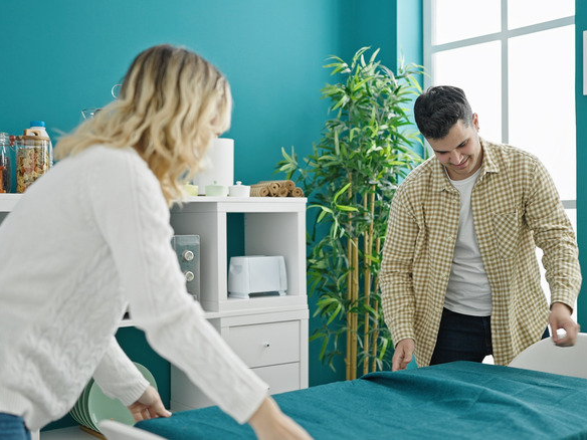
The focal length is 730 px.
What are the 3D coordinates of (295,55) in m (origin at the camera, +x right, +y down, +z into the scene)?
(0.01, -0.90, 4.02)

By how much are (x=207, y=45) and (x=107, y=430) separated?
8.83 ft

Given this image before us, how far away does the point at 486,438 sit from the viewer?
1.38 metres

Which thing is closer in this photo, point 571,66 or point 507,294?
point 507,294

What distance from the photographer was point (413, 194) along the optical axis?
8.06ft

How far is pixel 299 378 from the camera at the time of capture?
11.2ft

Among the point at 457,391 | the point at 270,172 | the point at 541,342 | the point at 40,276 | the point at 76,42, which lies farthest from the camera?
the point at 270,172

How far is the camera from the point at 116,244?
1105 mm

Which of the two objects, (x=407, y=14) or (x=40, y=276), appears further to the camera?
(x=407, y=14)

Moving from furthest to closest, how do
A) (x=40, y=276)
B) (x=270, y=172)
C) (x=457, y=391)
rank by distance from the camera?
(x=270, y=172)
(x=457, y=391)
(x=40, y=276)

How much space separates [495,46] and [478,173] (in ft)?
6.10

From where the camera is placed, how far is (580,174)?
10.7ft

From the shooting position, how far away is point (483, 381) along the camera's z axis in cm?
184

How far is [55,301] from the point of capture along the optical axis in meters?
1.16

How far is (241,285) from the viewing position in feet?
10.8

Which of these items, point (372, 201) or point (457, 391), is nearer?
point (457, 391)

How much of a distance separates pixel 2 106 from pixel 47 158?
1.36ft

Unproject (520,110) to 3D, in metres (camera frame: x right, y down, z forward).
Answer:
(1.21, -0.59, 3.89)

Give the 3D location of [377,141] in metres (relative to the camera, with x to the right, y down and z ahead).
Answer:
(0.43, -0.40, 3.74)

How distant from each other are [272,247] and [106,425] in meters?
2.27

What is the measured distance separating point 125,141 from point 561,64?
9.94ft

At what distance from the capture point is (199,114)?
4.08 ft

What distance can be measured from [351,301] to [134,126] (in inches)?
107
